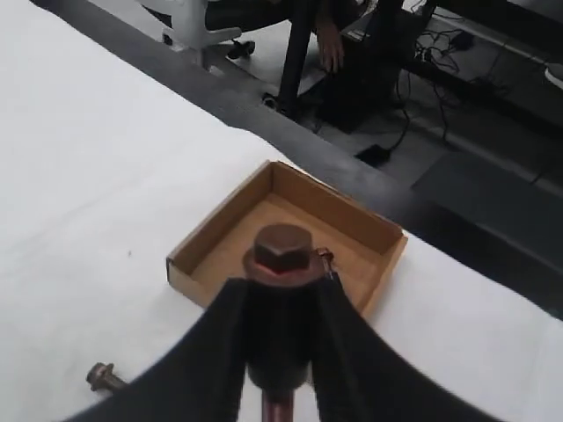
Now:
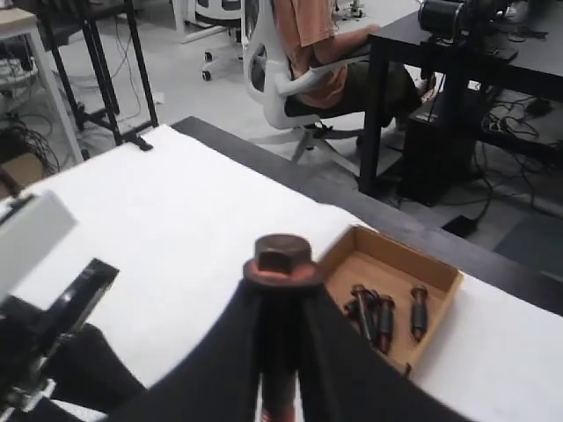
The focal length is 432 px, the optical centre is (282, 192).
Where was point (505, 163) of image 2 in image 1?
[425, 96]
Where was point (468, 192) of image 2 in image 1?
[387, 123]
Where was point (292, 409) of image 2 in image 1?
moved
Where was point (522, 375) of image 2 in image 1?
[464, 366]
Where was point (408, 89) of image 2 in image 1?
[340, 0]
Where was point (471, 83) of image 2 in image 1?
[405, 3]
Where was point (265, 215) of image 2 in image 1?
[154, 137]
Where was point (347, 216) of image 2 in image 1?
[264, 148]
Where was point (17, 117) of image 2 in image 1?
out of view
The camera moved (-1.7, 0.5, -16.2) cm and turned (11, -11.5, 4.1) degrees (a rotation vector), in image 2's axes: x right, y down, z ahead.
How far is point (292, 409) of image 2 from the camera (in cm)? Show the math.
Same point in image 1: it moved, so can't triangulate
Estimated depth ≈ 11.9 cm
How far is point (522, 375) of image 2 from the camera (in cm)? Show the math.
Same point in image 1: (464, 366)
Lens distortion: small
Corrected for the turn = (464, 366) rotated by (-11, 11.5, -4.1) degrees = (625, 482)
Shift in y = 482 − 375 = 107 px
Pixels from centre = 482 − 192 = 290 px
Depth = (focal length × move down − pixels from centre × move ahead) / shift = (432 × 0.5 − 290 × (-16.2)) / 107 = (216 − (-4698)) / 107 = 4914 / 107 = 45.9 cm
